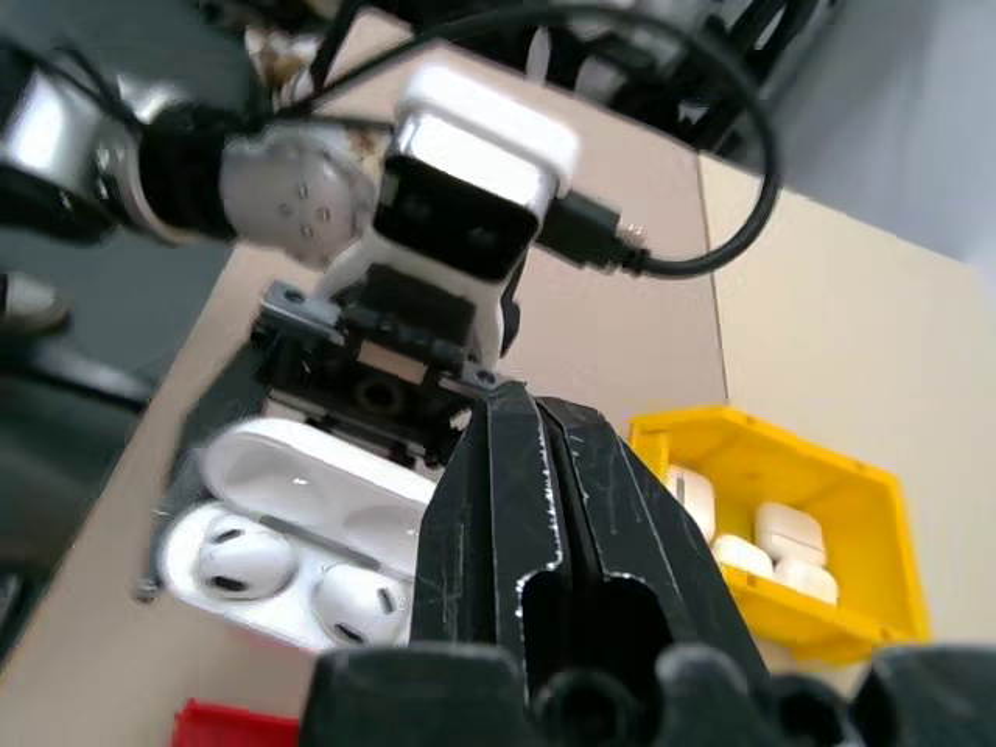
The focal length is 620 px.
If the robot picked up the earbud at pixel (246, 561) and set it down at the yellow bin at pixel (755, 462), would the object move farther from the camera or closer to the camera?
farther
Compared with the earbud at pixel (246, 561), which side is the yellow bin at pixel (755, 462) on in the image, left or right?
right
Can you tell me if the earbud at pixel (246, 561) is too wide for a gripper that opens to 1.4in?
no
